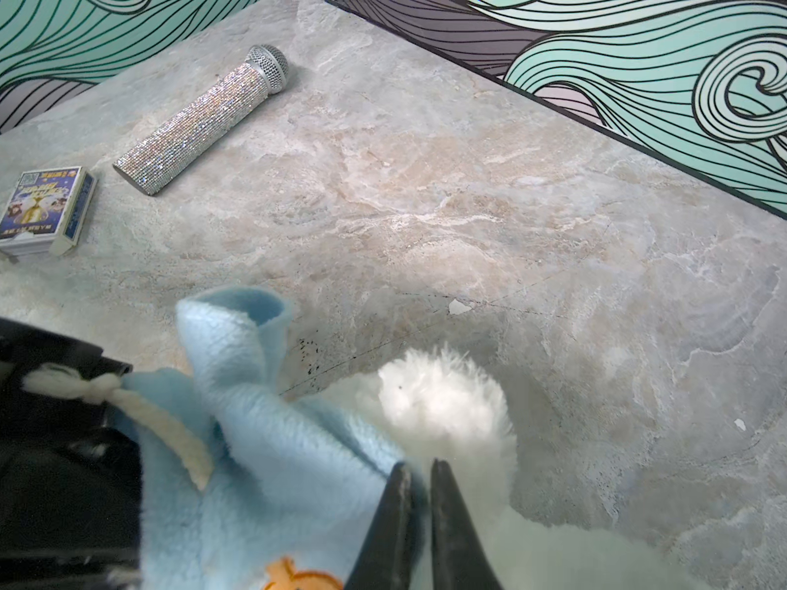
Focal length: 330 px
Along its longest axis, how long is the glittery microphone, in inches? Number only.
8.9
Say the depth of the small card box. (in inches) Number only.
12.7
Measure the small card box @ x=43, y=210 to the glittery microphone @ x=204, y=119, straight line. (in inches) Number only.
6.8
